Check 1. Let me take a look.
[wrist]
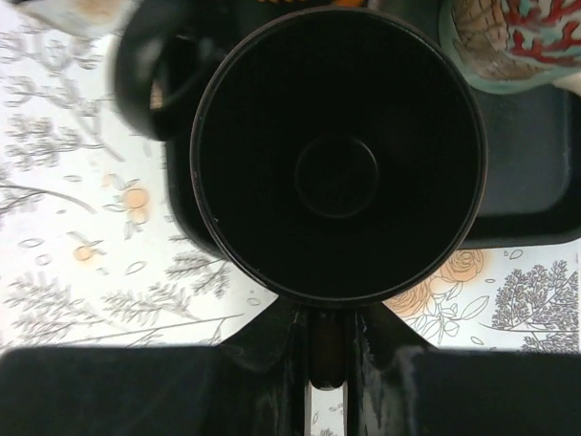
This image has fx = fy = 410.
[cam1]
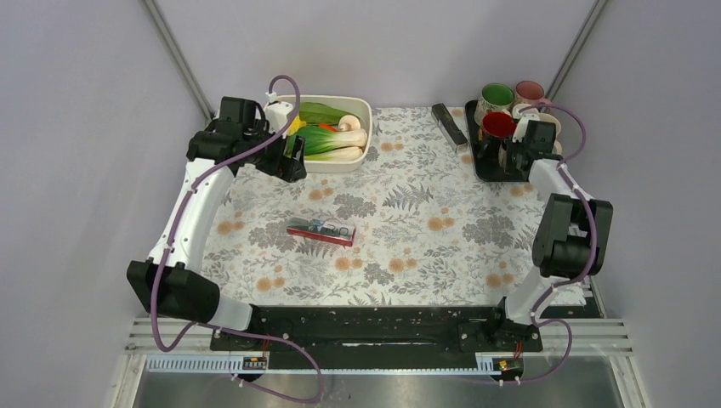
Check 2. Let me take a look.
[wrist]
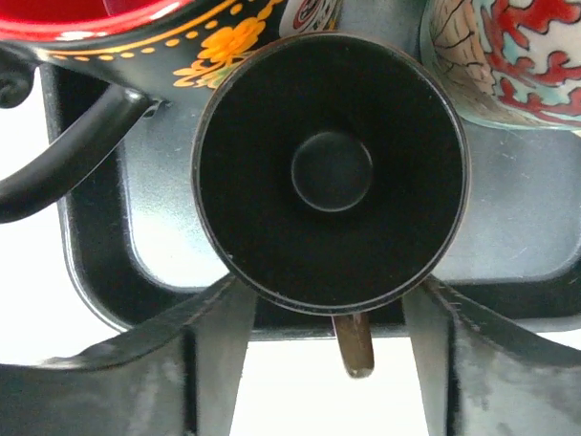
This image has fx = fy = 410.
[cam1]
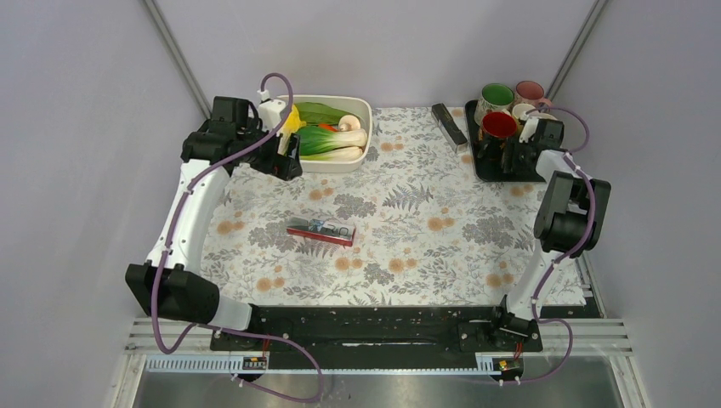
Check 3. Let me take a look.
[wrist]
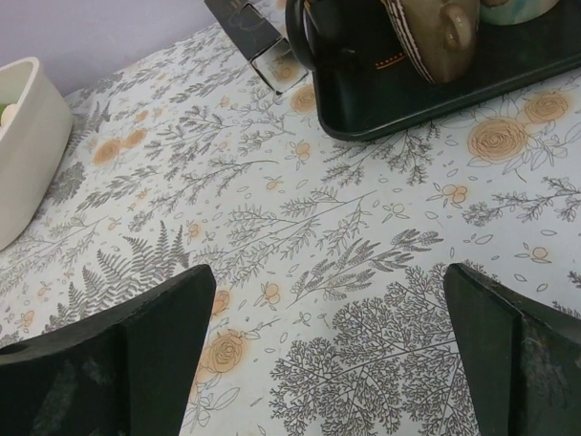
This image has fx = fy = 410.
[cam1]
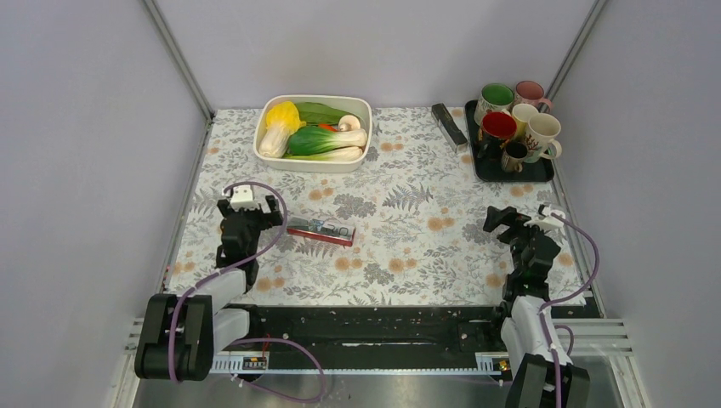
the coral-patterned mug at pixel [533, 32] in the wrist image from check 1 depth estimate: 146 mm
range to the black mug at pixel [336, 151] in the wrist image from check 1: 128 mm
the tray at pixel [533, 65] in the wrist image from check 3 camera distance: 296 mm
